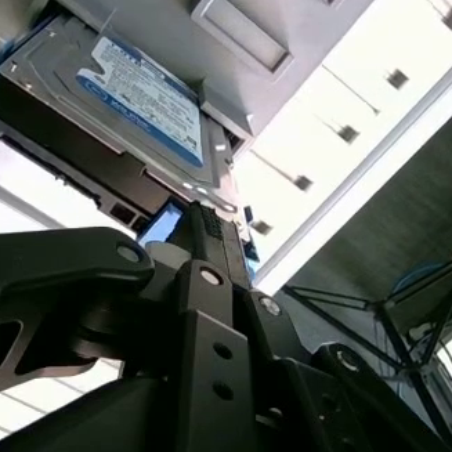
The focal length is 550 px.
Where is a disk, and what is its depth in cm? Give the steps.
Position in the image: (127, 101)
Edges: (32, 37), (229, 171)
Apparent size = sqrt((229 - 32)^2 + (171 - 37)^2) = 238 px
True size ≈ 9.4 cm
Depth = focal length * true size / apparent size = 550 * 9.4 / 238 = 21.7 cm
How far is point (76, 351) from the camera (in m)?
0.11
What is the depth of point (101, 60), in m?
0.23
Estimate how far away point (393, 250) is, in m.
1.34
